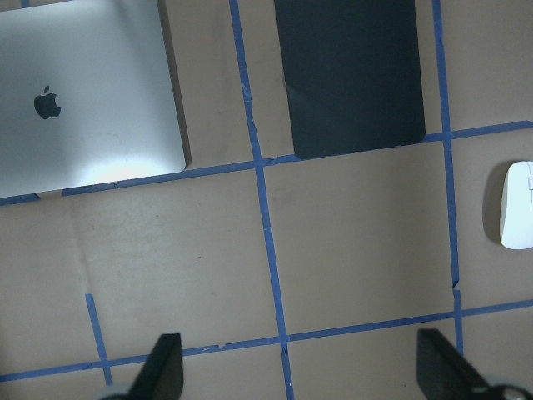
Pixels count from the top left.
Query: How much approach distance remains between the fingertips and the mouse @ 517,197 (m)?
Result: 0.317
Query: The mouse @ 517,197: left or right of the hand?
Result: right
